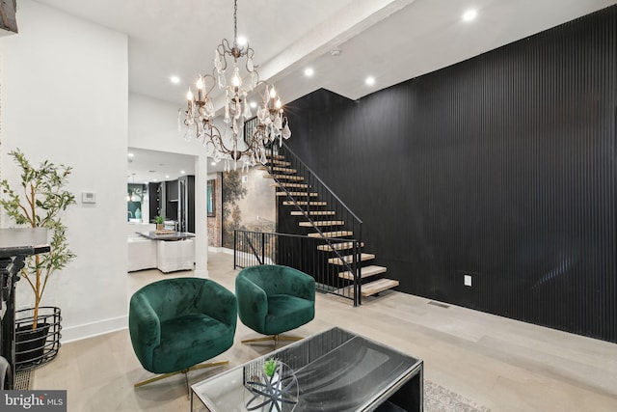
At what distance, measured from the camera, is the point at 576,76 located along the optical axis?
10.8 feet

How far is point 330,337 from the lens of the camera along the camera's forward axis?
2.26m

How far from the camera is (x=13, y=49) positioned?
2.80m

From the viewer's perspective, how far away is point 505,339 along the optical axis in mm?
3172

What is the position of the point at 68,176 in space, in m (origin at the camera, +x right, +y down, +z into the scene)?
(-2.57, -0.32, 3.07)

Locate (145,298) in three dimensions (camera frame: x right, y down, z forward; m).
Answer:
(-1.31, 0.74, 2.30)

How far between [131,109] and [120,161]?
2042 mm

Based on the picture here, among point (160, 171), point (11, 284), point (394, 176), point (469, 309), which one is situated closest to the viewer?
point (11, 284)

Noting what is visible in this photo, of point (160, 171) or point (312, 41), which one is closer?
point (312, 41)

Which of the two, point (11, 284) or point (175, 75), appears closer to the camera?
point (11, 284)

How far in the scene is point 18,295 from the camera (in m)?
2.82

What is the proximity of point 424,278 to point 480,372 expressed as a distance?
209 centimetres

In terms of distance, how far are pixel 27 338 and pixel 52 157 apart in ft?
5.73

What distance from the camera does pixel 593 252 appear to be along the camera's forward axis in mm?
3176

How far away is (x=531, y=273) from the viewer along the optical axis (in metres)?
3.58

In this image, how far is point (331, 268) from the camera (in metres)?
5.68

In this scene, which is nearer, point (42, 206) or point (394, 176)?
point (42, 206)

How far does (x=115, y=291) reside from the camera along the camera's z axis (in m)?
3.35

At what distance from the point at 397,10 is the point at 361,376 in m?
3.17

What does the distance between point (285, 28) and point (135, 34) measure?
71.4 inches

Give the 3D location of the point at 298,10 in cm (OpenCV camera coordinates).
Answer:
(-11, -210, 307)

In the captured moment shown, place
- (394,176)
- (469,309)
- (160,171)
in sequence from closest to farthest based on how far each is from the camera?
(469,309) < (394,176) < (160,171)

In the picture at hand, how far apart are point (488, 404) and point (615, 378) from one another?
53.4 inches
